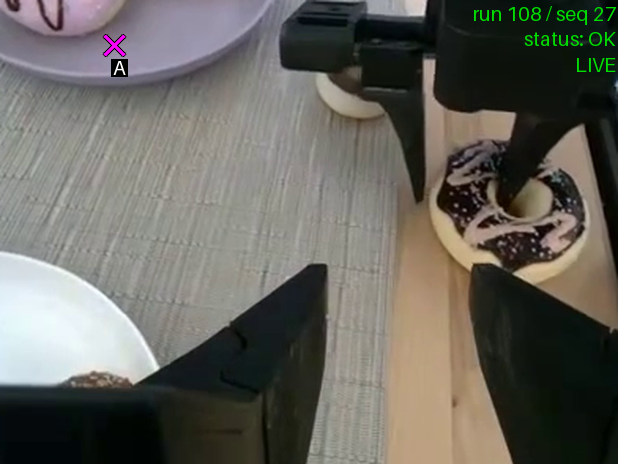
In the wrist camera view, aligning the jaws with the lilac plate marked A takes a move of 14.8 centimeters to the left and 3.8 centimeters up.
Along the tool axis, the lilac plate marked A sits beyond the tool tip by 22.7 centimeters.
